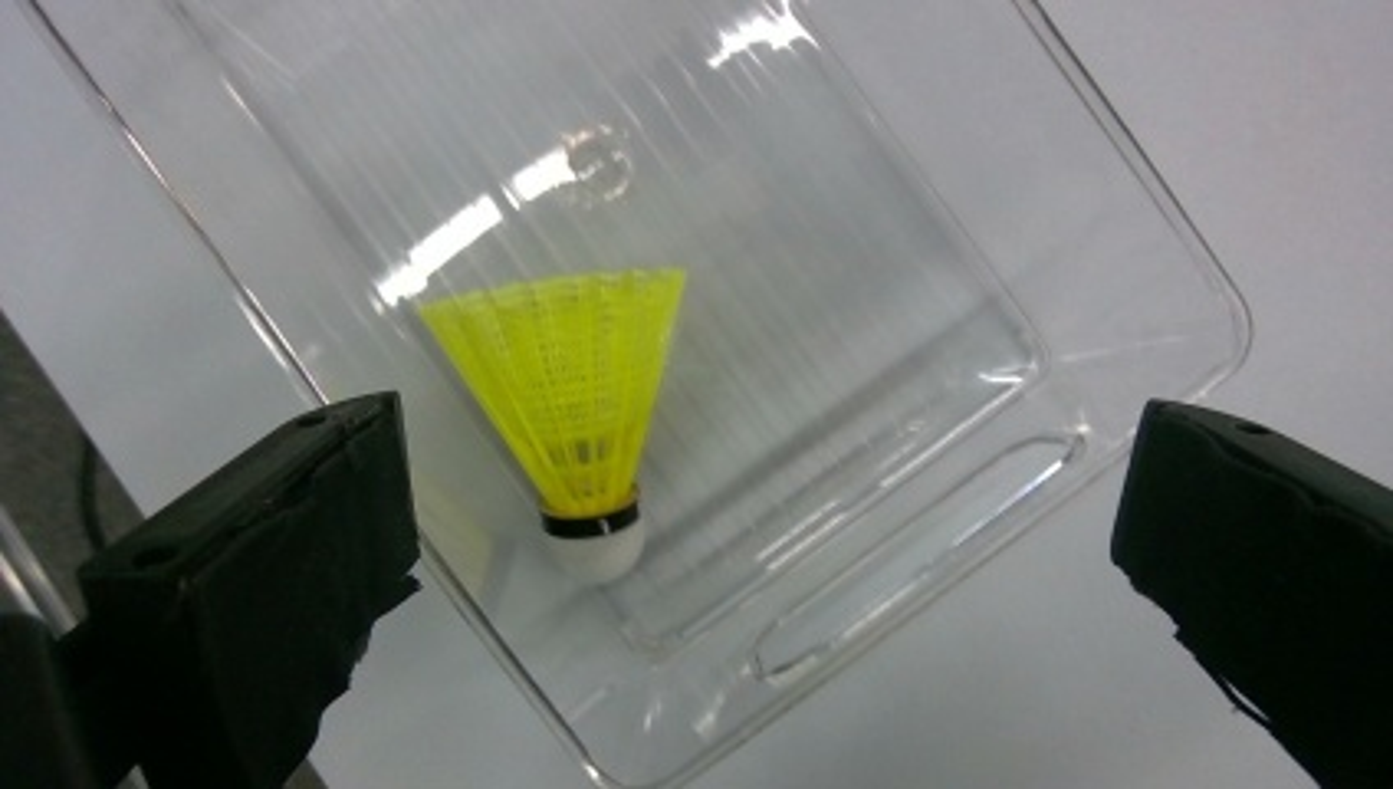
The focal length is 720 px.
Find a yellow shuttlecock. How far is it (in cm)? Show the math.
Pixel: (566, 386)
Endpoints: (553, 277), (553, 550)
Apparent size = 550 − 277 = 273 px
Actual size ≈ 7.6 cm
Distance from the camera = focal length × actual size / apparent size = 720 × 7.6 / 273 = 20.0 cm
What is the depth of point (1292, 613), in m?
0.068
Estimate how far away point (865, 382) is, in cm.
21.3
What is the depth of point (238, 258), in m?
0.208
